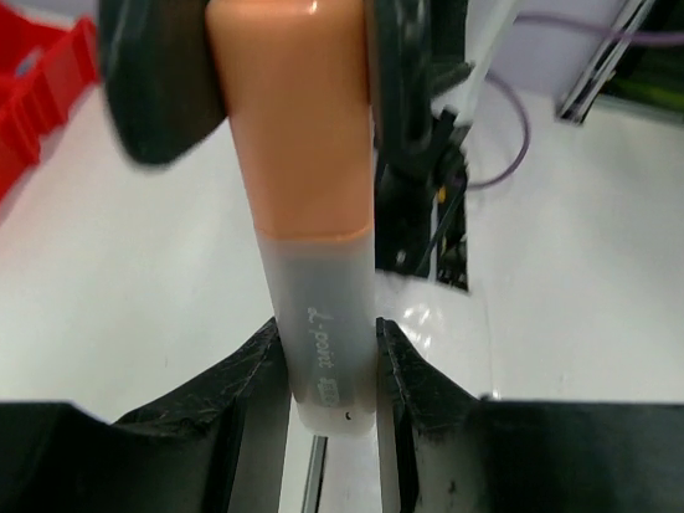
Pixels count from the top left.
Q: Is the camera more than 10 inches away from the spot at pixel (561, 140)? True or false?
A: true
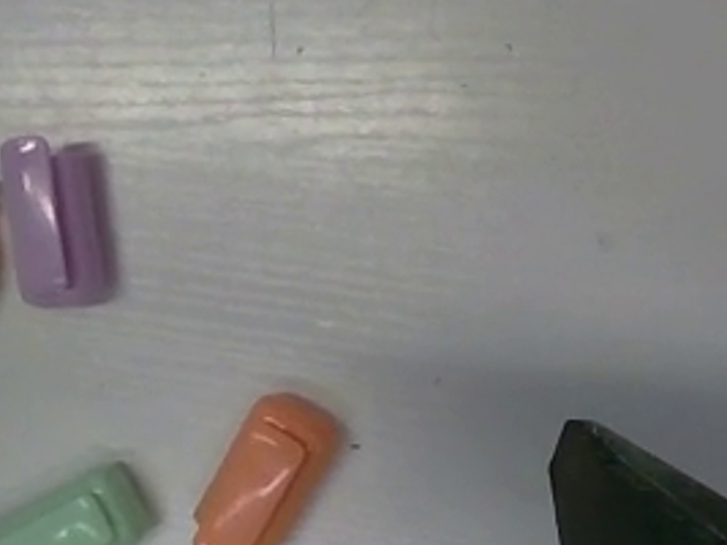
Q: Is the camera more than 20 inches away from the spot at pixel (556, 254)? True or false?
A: false
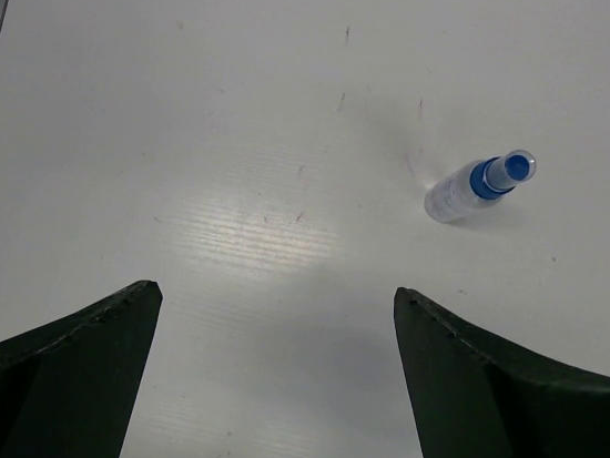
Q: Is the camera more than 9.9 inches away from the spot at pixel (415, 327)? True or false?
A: false
